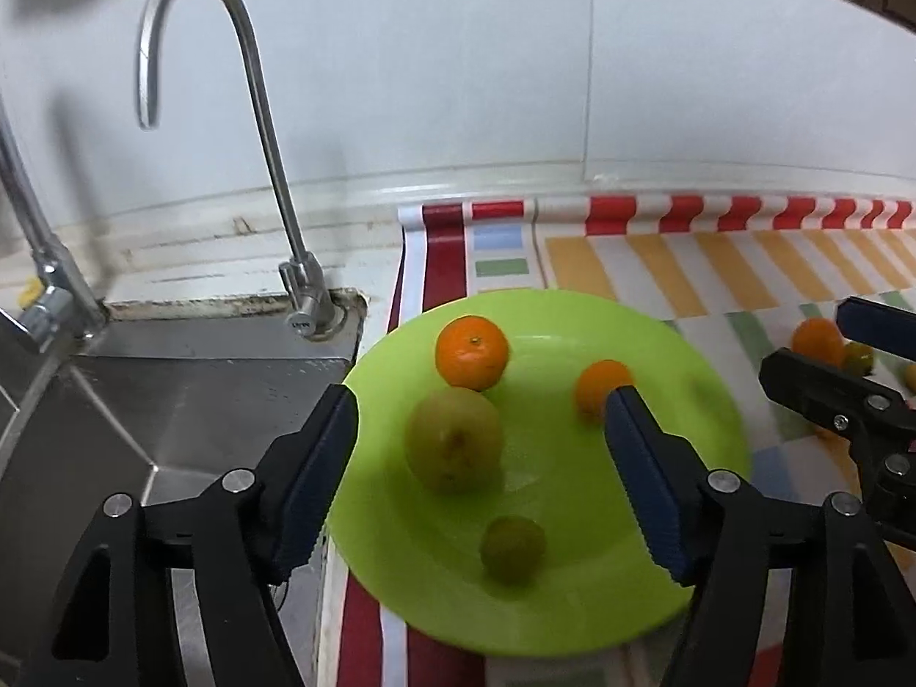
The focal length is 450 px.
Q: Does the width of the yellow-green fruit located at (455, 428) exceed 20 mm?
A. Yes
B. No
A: A. Yes
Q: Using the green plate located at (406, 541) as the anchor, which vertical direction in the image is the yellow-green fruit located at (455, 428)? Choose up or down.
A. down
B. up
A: B. up
